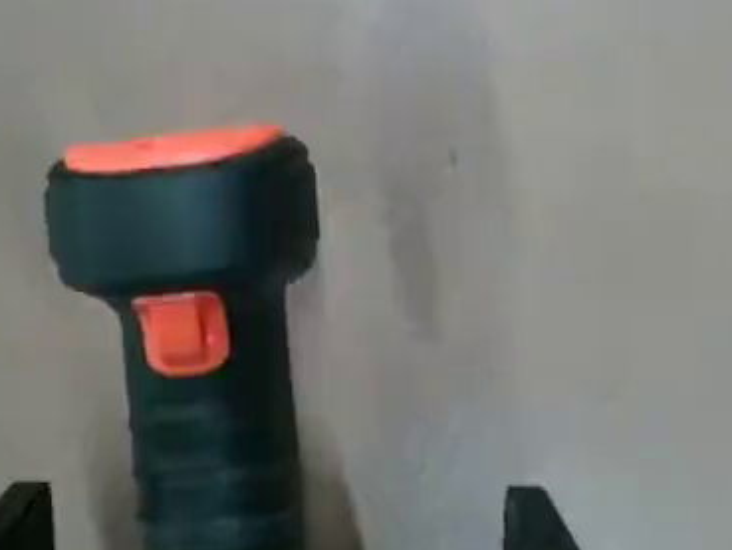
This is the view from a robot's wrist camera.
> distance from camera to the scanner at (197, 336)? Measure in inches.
roughly 5.0 inches
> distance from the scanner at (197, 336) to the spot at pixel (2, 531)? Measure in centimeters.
roughly 4.2 centimeters
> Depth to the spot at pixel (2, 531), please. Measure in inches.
roughly 4.7 inches
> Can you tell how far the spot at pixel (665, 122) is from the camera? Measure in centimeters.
roughly 19.2 centimeters
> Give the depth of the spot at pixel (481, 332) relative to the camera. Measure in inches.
roughly 7.9 inches
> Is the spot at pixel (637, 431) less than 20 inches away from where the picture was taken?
yep
